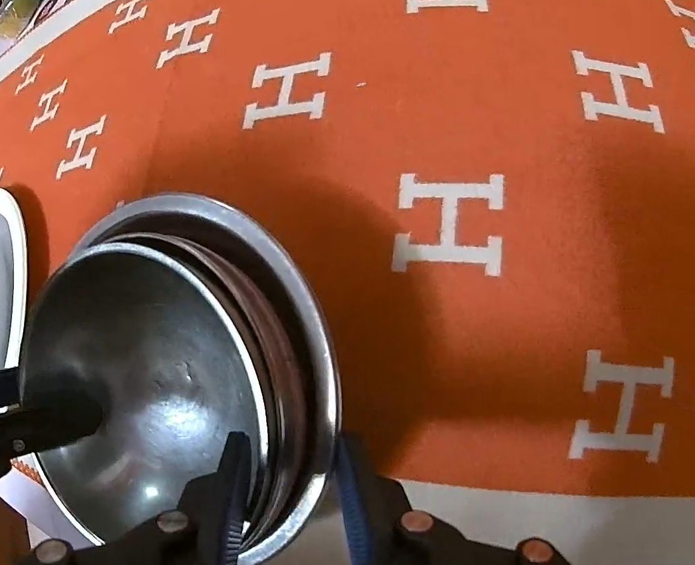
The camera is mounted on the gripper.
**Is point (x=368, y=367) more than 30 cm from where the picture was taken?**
No.

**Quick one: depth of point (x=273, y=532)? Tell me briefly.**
Approximately 11.3 cm.

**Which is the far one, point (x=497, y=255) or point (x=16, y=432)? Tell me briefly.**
Farther: point (x=497, y=255)

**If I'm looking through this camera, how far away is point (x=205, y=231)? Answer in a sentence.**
Its depth is about 13.4 cm.

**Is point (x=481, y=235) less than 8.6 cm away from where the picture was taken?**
No.

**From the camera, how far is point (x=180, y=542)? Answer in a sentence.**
It's 6.2 cm away.

